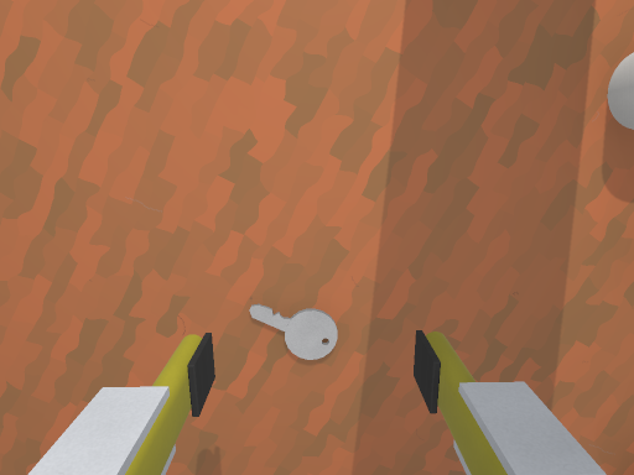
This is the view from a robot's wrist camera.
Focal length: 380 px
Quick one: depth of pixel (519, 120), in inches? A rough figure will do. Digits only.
7
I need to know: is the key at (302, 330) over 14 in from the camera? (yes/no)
no
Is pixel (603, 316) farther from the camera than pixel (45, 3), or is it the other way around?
pixel (603, 316)
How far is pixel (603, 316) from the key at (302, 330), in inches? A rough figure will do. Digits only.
6
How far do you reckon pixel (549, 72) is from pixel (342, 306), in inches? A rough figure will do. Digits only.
6
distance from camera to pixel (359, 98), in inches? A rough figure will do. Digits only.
7
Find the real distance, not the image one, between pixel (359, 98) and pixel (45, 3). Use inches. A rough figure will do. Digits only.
6
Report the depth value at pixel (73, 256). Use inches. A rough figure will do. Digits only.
8
